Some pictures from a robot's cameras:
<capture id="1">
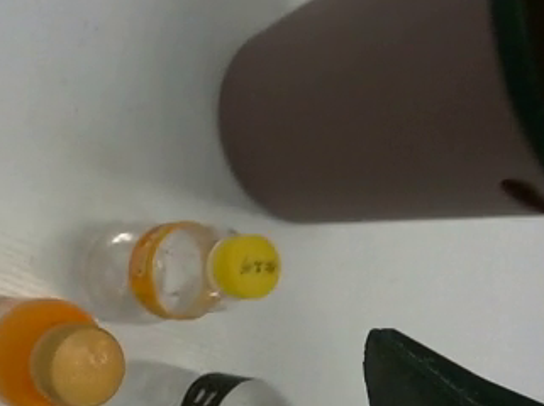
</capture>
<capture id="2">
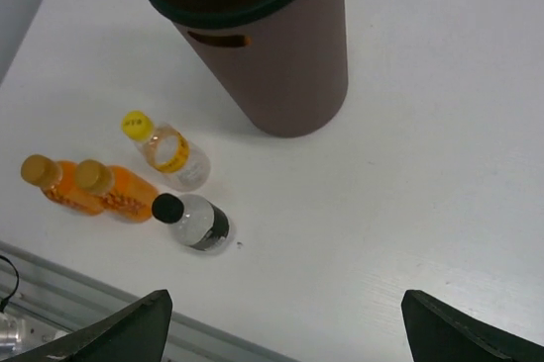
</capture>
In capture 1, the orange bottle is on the left.
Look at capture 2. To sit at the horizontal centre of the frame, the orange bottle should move right.
